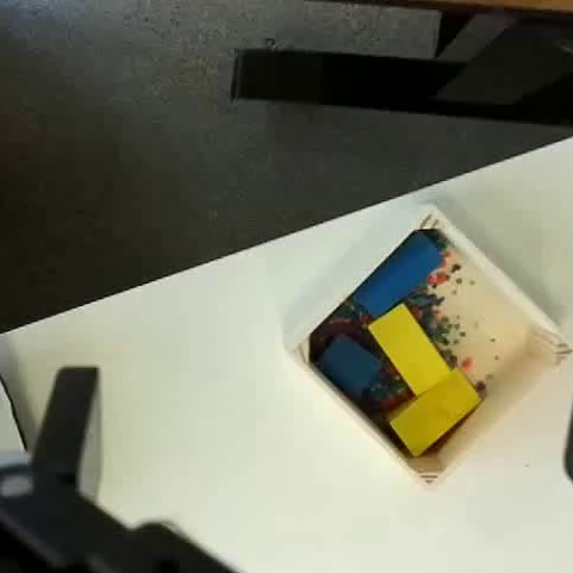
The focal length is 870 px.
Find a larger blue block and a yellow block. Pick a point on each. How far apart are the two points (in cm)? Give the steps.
Larger blue block: pixel (402, 274), depth ≈ 58.5 cm
Yellow block: pixel (417, 360), depth ≈ 59.2 cm
Gap in the image plane ≈ 5.9 cm
Depth gap = 59.2 - 58.5 = 0.7 cm
Distance = √(gap in the image plane² + depth gap²) = √(5.9² + 0.7²) = 5.9 cm
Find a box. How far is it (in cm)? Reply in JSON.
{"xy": [512, 342], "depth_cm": 59.8}
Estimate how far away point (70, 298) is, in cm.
141.3
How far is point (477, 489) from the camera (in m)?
0.613
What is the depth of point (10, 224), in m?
1.415
